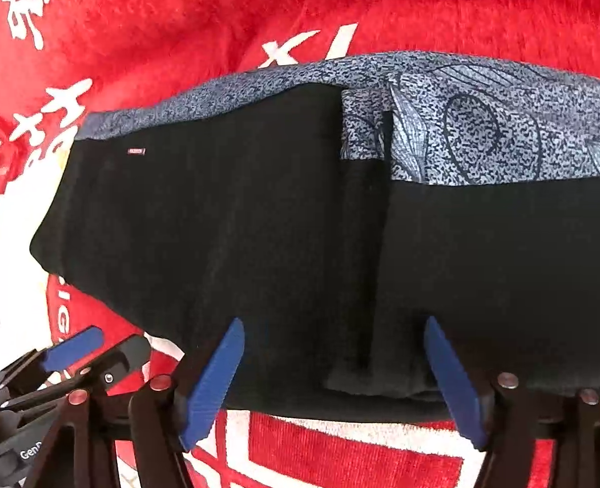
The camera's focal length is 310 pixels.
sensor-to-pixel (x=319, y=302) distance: 14.7 centimeters
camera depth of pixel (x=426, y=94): 11.9 centimeters
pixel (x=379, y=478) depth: 13.3 centimeters
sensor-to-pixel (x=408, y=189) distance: 12.0 centimeters
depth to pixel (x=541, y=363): 8.6 centimeters
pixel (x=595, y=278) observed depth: 8.3 centimeters
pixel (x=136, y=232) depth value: 22.7 centimeters
